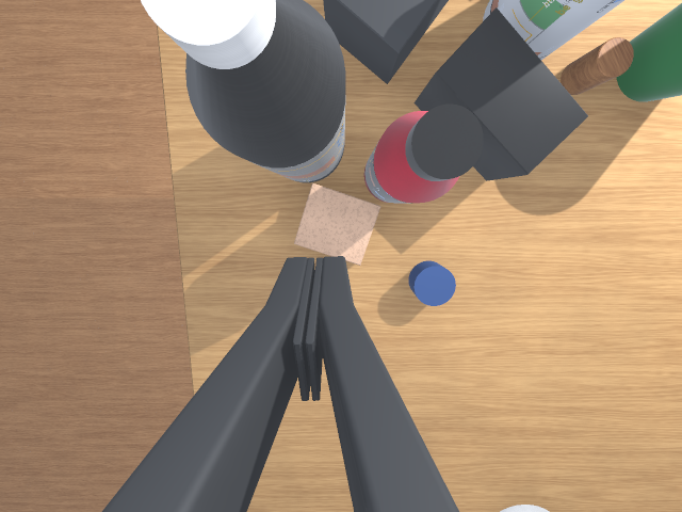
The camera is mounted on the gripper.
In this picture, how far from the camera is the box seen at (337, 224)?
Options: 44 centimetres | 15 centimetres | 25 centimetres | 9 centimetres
25 centimetres

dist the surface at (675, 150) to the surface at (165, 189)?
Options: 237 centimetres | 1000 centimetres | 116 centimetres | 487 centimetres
116 centimetres

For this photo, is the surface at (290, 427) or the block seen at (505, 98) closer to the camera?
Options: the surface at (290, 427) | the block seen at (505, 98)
the block seen at (505, 98)

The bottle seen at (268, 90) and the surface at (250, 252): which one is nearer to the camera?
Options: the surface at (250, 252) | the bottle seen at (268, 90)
the bottle seen at (268, 90)

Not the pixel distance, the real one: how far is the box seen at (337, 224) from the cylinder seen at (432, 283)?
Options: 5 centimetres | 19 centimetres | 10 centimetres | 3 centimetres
10 centimetres

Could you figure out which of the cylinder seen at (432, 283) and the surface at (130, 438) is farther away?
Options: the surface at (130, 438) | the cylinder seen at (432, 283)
the surface at (130, 438)

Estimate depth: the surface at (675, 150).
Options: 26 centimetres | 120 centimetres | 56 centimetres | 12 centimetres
26 centimetres

